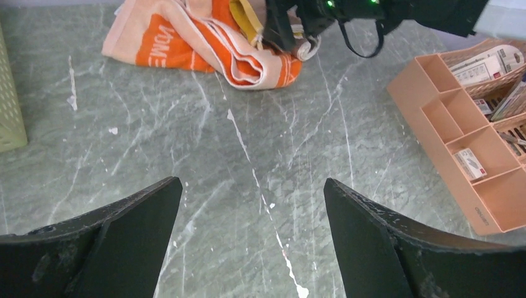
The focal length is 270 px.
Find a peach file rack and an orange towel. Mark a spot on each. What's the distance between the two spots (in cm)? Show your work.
Peach file rack: at (451, 127), depth ≈ 47.8 cm
Orange towel: at (181, 34), depth ≈ 46.2 cm
Difference in the image plane ≈ 50.8 cm
Depth difference = 47.8 - 46.2 = 1.6 cm
Distance = √(difference in the image plane² + depth difference²) = √(50.8² + 1.6²) = 50.8 cm
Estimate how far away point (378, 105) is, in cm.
53.6
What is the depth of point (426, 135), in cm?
50.3
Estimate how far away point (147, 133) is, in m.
0.40
